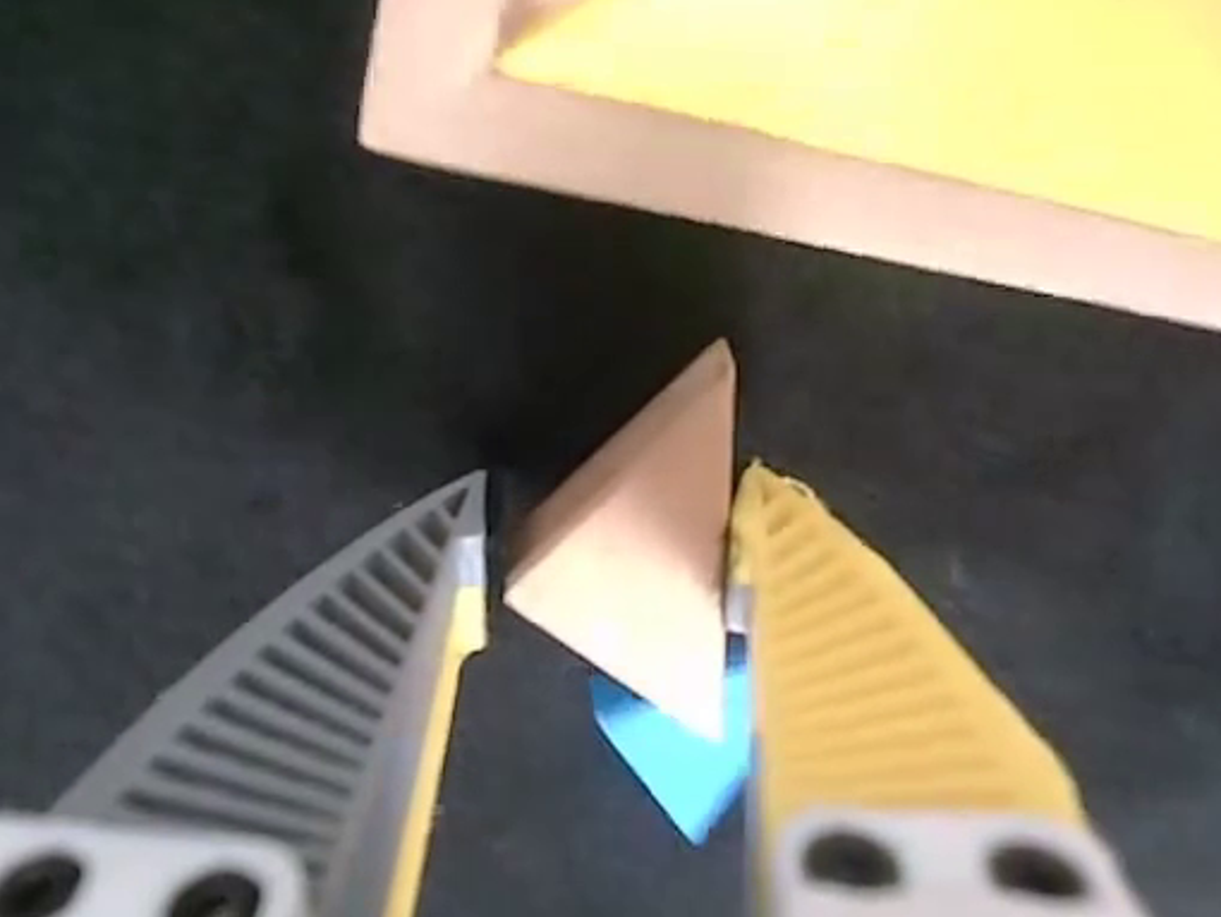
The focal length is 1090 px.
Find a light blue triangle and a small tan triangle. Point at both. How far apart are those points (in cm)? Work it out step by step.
Light blue triangle: pixel (693, 774), depth: about 13.6 cm
Small tan triangle: pixel (618, 571), depth: about 11.6 cm
Difference in the image plane: about 3.1 cm
Depth difference = 13.6 - 11.6 = 2.0 cm
Straight-line distance = sqrt(difference in the image plane^2 + depth difference^2) = sqrt(3.1^2 + 2.0^2) = 3.7 cm
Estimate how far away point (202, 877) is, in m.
0.069
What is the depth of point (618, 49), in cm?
9.9
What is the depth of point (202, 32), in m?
0.097
